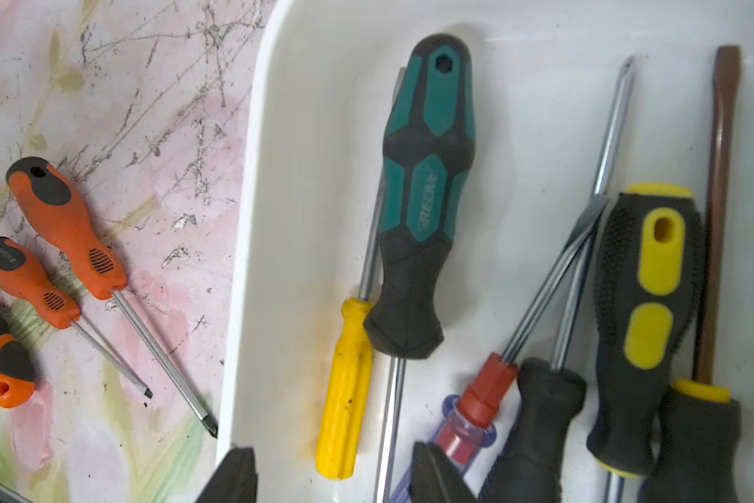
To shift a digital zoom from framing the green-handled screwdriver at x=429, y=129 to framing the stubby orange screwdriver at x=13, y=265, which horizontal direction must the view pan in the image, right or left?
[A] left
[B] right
[A]
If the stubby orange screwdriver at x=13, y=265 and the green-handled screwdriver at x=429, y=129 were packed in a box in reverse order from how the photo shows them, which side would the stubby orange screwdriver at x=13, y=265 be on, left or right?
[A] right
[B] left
[A]
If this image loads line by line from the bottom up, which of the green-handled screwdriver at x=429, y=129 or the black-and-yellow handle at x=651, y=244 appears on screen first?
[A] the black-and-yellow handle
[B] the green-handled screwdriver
[A]
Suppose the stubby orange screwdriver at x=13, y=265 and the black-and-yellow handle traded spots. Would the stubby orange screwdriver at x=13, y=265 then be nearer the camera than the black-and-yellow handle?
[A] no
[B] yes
[B]
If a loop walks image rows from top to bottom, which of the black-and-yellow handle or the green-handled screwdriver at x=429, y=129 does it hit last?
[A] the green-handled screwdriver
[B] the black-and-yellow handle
[B]
